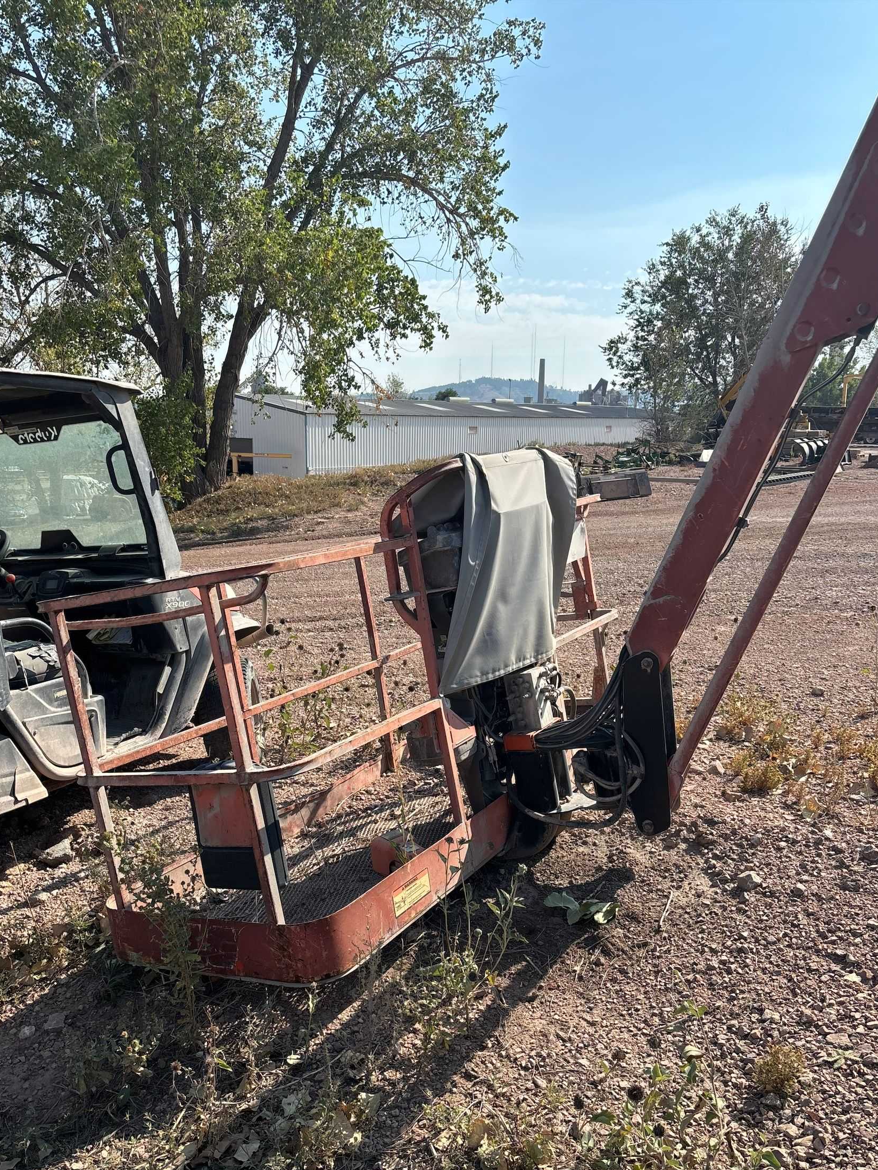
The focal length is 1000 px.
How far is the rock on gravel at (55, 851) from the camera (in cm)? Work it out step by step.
Edge pixels: (36, 862), (72, 843)
Actual size ≈ 21.4 cm
Size in pixels = √((72 − 36)² + (862 − 843)²) = 41 px
Depth = focal length × actual size ÷ size in pixels = 1000 × 21.4 ÷ 41 = 522.0 cm
